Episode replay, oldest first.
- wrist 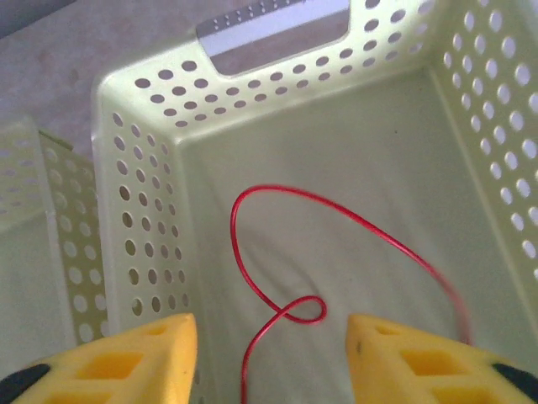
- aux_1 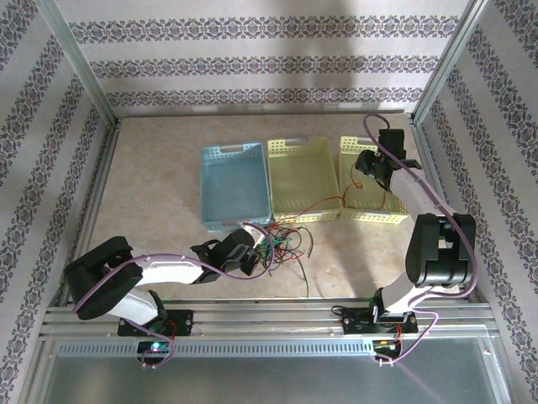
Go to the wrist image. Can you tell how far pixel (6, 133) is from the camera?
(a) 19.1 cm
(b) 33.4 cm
a
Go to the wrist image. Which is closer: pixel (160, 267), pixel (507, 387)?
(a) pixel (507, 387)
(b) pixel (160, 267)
a
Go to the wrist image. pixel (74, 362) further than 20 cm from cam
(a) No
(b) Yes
a
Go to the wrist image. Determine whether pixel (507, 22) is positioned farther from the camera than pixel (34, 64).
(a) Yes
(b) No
b
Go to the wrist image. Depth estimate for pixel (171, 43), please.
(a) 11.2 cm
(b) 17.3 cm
b
